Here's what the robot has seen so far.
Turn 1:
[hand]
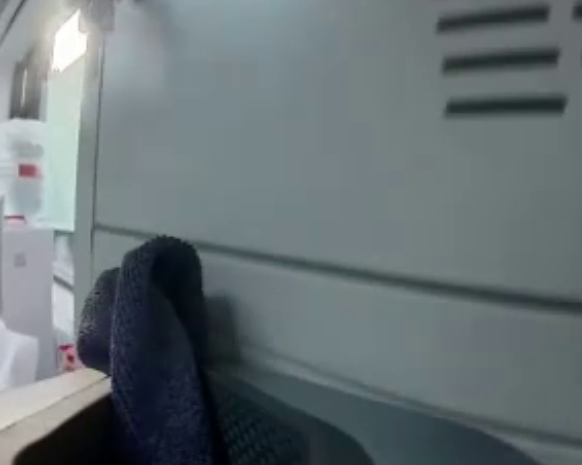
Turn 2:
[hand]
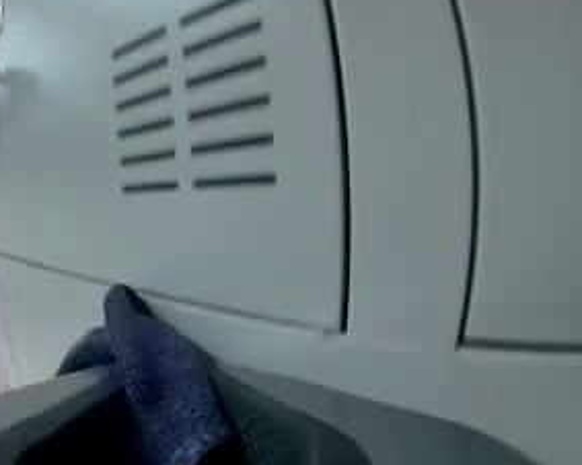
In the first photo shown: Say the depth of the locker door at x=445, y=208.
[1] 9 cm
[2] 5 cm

1

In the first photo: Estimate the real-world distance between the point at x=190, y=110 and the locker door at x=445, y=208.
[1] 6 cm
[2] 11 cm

2

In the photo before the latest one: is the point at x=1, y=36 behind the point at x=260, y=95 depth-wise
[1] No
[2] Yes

2

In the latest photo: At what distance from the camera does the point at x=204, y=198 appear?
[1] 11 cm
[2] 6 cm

1

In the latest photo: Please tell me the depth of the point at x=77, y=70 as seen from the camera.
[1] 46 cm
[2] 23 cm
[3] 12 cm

3

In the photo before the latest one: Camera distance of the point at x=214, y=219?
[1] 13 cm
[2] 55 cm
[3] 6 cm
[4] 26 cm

1

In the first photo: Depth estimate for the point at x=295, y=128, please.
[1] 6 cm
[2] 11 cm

2

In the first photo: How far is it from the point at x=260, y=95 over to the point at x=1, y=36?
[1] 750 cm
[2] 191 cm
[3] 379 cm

3

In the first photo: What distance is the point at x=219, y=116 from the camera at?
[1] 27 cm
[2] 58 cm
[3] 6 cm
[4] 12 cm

4

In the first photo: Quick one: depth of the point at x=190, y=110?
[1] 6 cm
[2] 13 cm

2

